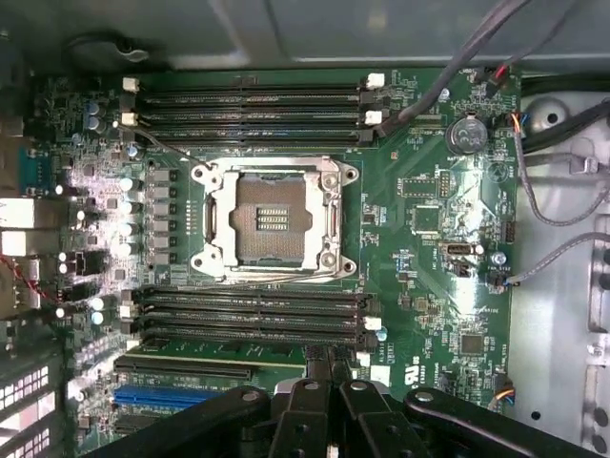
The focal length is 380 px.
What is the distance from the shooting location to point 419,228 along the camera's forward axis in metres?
0.223

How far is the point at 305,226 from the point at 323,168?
0.036 meters

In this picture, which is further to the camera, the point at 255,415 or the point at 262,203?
the point at 262,203

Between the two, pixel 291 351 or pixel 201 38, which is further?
pixel 291 351

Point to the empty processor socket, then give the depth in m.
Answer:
(272, 218), 0.230 m

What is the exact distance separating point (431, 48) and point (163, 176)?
172 mm

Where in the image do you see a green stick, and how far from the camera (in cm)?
[214,351], 23.8 cm

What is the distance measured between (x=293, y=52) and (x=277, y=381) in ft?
0.647

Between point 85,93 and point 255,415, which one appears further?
point 85,93

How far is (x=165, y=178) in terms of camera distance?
23.1 cm

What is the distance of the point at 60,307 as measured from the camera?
250 millimetres

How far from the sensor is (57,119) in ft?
0.801

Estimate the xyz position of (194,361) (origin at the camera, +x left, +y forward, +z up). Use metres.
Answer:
(0.069, 0.237, -0.081)

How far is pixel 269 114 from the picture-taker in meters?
0.228

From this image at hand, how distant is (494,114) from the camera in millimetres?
216

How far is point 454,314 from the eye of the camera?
0.223m

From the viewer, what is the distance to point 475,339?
8.76 inches

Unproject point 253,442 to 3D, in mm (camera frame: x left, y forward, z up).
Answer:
(12, 90, -50)

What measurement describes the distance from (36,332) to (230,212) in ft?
0.502
